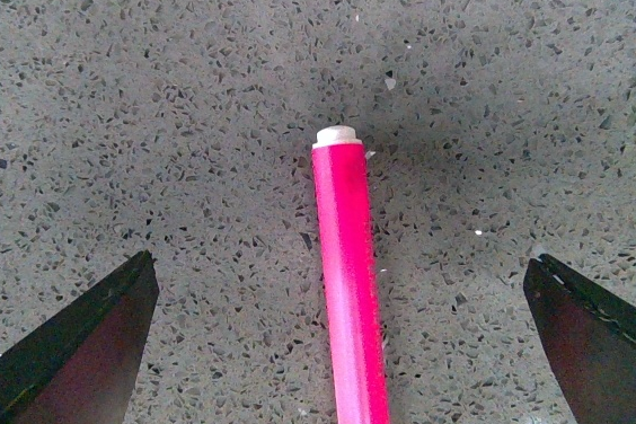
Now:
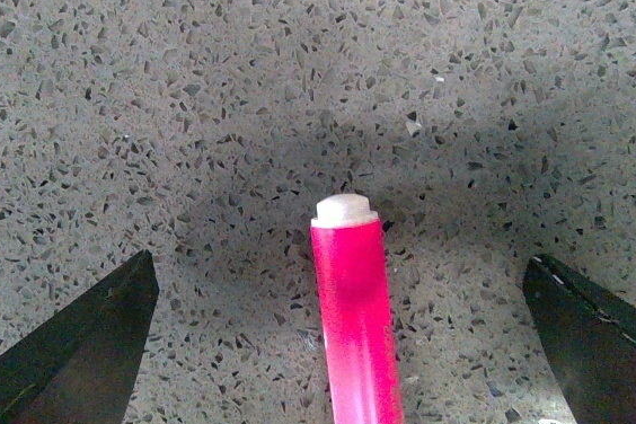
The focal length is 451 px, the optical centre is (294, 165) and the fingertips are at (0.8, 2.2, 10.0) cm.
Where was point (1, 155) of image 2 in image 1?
[78, 98]
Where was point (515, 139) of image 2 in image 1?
[465, 92]
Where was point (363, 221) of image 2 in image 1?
[351, 141]
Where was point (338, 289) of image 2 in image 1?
[332, 191]
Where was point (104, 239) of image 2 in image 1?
[154, 162]
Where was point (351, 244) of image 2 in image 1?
[340, 158]
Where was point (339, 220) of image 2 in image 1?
[333, 140]
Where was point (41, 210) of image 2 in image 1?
[106, 140]
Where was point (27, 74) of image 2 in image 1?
[101, 38]
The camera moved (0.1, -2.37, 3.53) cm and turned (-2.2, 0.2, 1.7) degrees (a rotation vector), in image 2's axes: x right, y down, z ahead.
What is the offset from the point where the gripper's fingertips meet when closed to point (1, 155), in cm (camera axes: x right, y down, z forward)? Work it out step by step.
In image 1: (78, 98)
Lens distortion: small
Without the rotation = (78, 98) rotated by (2.2, -0.2, -1.7) degrees = (73, 87)
Parallax in x = 73 - 1 = 72 px
Pixels from centre = 73 - 294 = -221 px
Depth = (focal length · move right - pixels from centre · move ahead) / parallax = (451 · 0.1 - (-221) · 3.53) / 72 = (45.1 - (-780.13)) / 72 = 825.23 / 72 = 11.5 cm
Right of the camera = (x - centre x) · depth / focal length = (1 - 294) · 11.5 / 451 = -7.5 cm
Down from the camera = (y - centre y) · depth / focal length = (155 - 165) · 11.5 / 451 = -0.3 cm
Offset = (right, down, depth) - fingertips = (-7.5, -0.3, 11.5) - (0.8, 2.2, 10.0) = (-8.3, -2.5, 1.5) cm
Between the fingers? no
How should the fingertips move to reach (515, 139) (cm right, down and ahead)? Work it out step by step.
In image 1: (465, 92)
Lens distortion: small
Without the rotation = (465, 92) rotated by (2.2, -0.2, -1.7) degrees = (462, 69)
Parallax in y = 69 - 139 = -70 px
Pixels from centre = 69 - 165 = -96 px
Depth = (focal length · move down - pixels from centre · move ahead) / parallax = (451 · (-2.37) - (-96) · 3.53) / (-70) = (-1068.87 - (-338.88)) / (-70) = -729.99 / (-70) = 10.4 cm
Right of the camera = (x - centre x) · depth / focal length = (515 - 294) · 10.4 / 451 = 5.1 cm
Down from the camera = (y - centre y) · depth / focal length = (139 - 165) · 10.4 / 451 = -0.6 cm
Offset = (right, down, depth) - fingertips = (5.1, -0.6, 10.4) - (0.8, 2.2, 10.0) = (4.3, -2.8, 0.4) cm
Between the fingers? no
